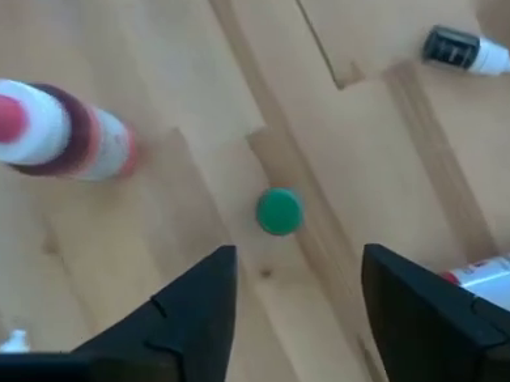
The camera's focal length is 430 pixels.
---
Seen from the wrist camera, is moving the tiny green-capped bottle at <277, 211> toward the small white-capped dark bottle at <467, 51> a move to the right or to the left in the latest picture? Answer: right
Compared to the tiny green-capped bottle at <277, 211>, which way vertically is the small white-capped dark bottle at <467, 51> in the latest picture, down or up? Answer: up
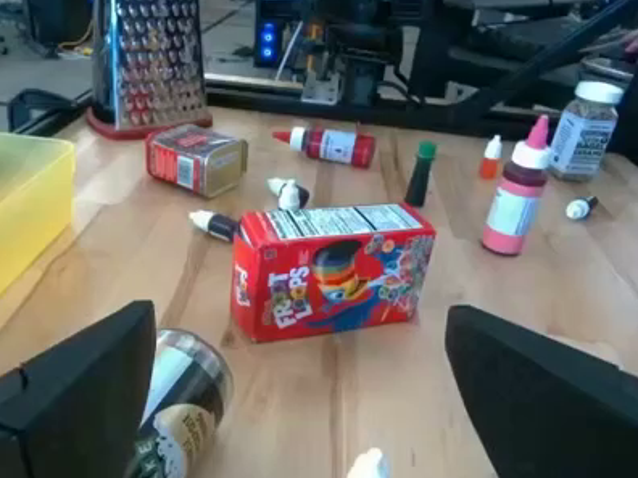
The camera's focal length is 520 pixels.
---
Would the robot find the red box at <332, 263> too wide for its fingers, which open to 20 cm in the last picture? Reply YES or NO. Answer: NO
